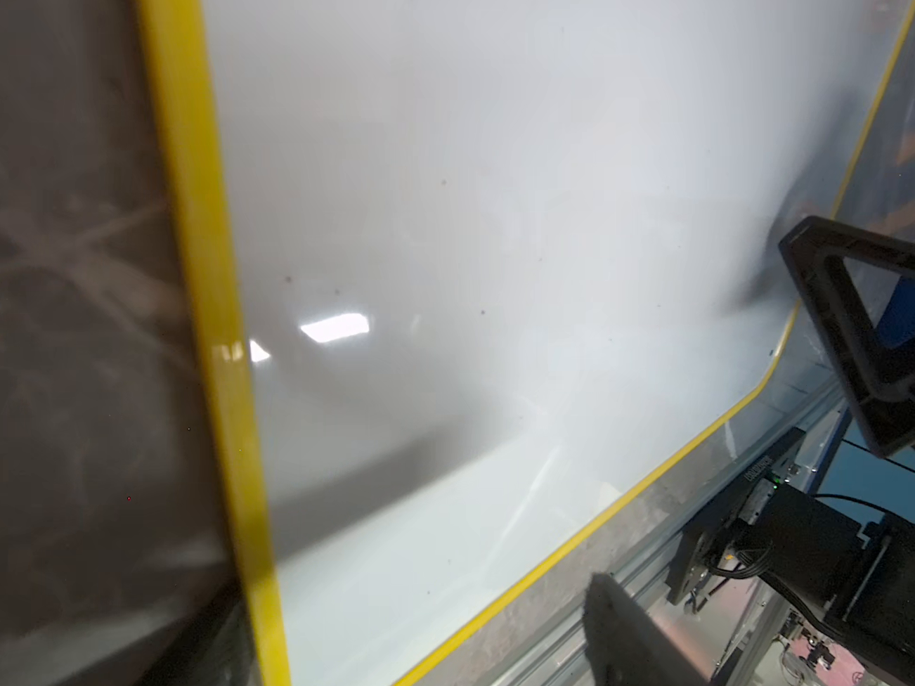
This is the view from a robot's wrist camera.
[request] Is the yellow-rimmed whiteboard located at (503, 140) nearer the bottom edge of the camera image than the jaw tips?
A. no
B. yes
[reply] A
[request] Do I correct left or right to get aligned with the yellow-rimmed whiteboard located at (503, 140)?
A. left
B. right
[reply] B
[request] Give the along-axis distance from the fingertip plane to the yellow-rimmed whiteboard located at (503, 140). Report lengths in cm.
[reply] 2.1cm
